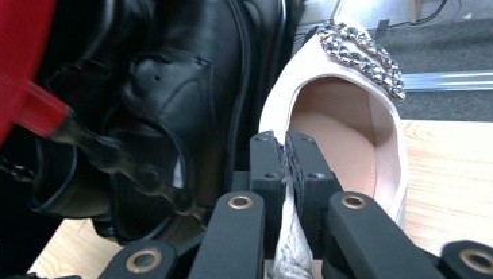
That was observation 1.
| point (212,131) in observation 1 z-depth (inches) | 9 |
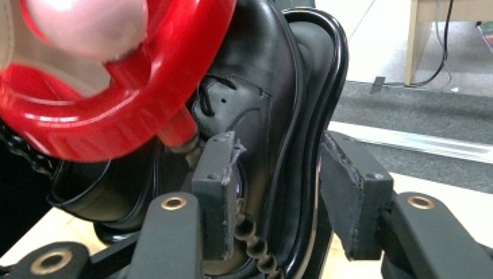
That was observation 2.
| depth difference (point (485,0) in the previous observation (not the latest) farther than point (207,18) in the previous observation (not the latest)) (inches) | 38 |
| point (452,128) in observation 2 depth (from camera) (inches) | 46 |
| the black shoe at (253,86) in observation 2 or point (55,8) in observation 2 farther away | black shoe at (253,86) in observation 2 |
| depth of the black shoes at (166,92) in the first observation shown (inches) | 9 |
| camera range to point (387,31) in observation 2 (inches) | 72 |
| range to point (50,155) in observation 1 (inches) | 13 |
